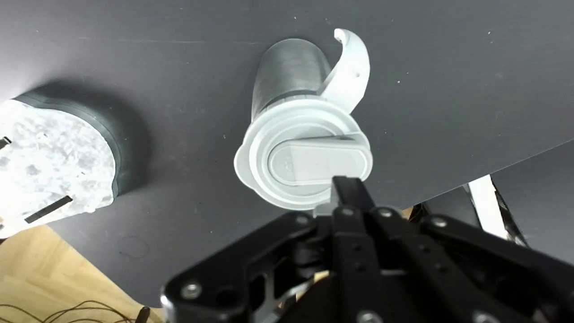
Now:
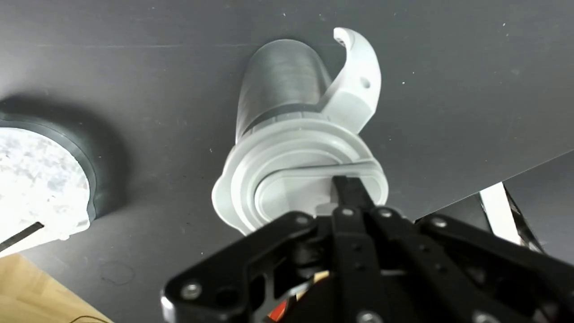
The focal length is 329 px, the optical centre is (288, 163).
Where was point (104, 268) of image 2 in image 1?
[122, 242]
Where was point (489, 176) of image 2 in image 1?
[475, 169]
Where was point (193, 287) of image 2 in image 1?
on the gripper
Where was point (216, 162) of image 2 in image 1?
[229, 147]
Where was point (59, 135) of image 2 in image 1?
[91, 118]
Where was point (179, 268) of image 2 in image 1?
[190, 245]
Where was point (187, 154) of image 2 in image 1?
[203, 140]
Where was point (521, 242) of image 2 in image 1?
[508, 237]
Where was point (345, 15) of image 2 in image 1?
[349, 19]
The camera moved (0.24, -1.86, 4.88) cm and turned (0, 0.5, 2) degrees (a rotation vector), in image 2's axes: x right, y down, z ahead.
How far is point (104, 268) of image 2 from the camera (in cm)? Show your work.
Match in image 1: (122, 242)
Lens distortion: small
With the camera's turn undone = (122, 242) rotated by (0, -0.5, -2) degrees = (121, 248)
Shift in y = 248 - 268 = -20 px
Pixels from centre = 248 - 163 = 85 px
Depth = (focal length * move down - pixels from centre * move ahead) / shift = (329 * (-1.86) - 85 * 4.88) / (-20) = (-611.94 - 414.8) / (-20) = -1026.74 / (-20) = 51.3 cm
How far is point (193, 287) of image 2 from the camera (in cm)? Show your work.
Match in image 1: it moves with the camera, so can't triangulate
Depth by eye ≈ 8.7 cm
